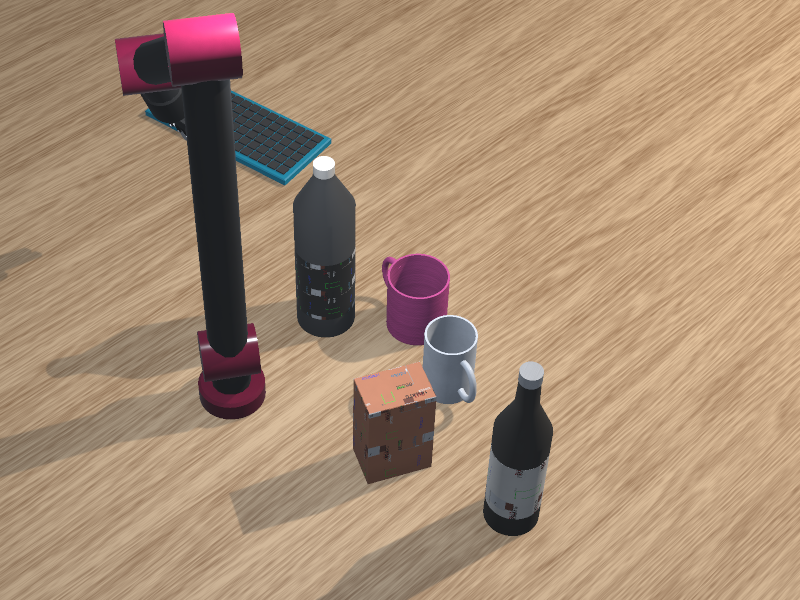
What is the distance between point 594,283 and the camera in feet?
7.507

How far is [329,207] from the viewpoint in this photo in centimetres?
201.8

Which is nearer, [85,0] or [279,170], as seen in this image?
[279,170]

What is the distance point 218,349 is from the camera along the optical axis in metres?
2.003

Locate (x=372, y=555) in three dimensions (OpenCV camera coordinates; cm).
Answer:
(-3.6, 33.8, 194.2)

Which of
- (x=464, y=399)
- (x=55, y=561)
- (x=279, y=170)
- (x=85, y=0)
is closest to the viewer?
(x=55, y=561)

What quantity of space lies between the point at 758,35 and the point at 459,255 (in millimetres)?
819

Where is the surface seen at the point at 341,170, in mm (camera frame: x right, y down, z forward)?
(-98, -216, 2447)

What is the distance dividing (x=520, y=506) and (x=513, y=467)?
85mm

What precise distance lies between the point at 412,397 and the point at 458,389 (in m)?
0.186

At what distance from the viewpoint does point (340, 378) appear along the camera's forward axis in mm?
2145

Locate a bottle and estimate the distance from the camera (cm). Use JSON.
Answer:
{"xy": [325, 252], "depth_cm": 206.3}

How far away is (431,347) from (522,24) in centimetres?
91.6

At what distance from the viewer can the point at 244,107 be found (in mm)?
2526

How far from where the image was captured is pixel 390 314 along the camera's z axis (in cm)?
217.6

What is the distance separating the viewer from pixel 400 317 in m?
2.158

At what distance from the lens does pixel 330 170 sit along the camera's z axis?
78.42 inches
